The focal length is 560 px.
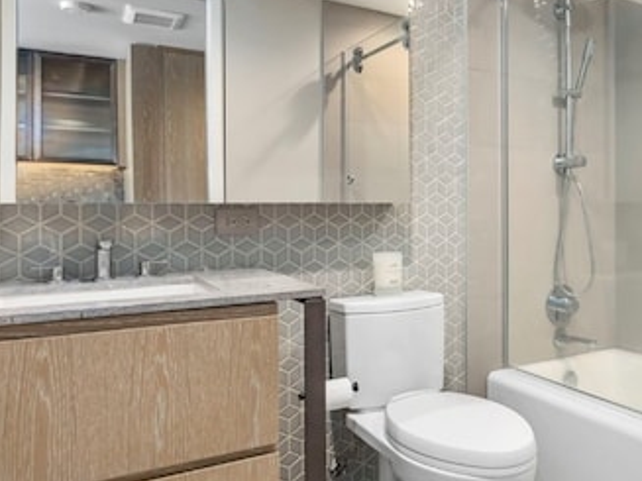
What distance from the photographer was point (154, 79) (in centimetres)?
170

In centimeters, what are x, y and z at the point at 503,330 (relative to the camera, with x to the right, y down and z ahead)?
(77, 38, 225)

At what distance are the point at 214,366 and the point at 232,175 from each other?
638mm

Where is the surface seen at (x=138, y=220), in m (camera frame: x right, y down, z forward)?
(-0.51, -0.06, 1.74)

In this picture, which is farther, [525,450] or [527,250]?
[527,250]

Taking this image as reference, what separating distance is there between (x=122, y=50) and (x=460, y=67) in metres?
1.20

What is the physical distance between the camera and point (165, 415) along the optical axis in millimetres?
1333

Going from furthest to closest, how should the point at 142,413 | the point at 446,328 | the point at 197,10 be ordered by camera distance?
the point at 446,328 → the point at 197,10 → the point at 142,413

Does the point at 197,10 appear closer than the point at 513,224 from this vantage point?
Yes

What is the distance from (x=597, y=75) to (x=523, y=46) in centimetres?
37

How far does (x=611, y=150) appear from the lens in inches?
88.8

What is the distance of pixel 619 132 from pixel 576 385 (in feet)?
3.61

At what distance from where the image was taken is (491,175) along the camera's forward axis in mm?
2211

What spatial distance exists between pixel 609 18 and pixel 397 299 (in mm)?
1525

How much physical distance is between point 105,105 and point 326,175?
67 centimetres

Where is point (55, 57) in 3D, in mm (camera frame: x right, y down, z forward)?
(-677, -486, 1606)

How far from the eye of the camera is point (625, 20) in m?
2.13

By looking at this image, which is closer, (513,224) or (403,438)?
(403,438)

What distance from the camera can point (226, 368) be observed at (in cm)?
138

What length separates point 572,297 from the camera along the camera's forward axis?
227 centimetres

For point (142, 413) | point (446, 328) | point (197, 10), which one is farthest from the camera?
point (446, 328)

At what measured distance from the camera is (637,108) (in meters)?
2.17

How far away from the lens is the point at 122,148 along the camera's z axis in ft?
5.48
